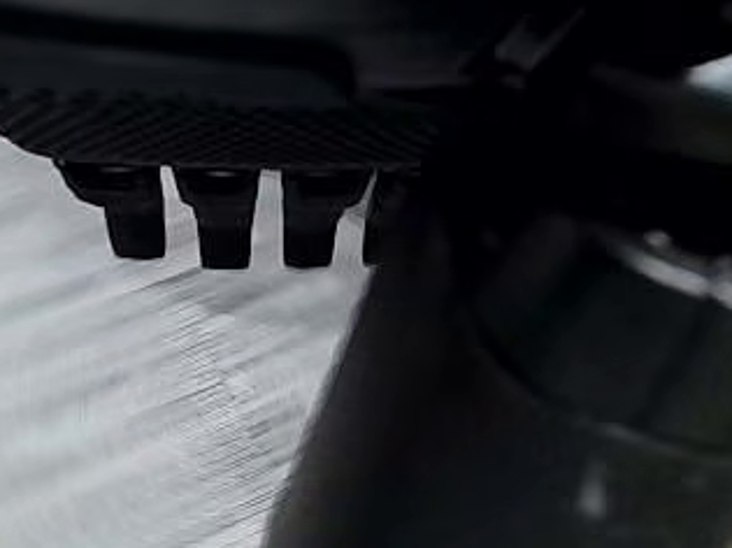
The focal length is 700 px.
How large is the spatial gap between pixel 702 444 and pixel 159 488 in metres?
0.61

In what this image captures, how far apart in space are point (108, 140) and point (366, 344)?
0.152 ft

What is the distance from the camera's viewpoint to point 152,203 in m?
0.14

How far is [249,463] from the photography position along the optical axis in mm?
626

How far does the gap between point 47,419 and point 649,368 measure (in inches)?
25.78

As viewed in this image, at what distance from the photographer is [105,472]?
59.1 cm

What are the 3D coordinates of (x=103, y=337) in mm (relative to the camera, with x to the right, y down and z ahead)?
(-260, 63, 671)

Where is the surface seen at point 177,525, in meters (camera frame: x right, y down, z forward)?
(-0.161, 0.218, 0.577)

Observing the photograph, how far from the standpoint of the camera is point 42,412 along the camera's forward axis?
61.2 cm

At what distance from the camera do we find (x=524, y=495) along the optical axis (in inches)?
1.95

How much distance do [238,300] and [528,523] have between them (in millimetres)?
694

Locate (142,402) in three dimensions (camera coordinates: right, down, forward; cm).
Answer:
(-21.0, 12.2, 63.8)

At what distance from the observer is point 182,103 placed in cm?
6.8

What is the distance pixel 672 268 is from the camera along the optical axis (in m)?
0.04

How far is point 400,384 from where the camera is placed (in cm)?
5.3

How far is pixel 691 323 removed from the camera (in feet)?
0.14
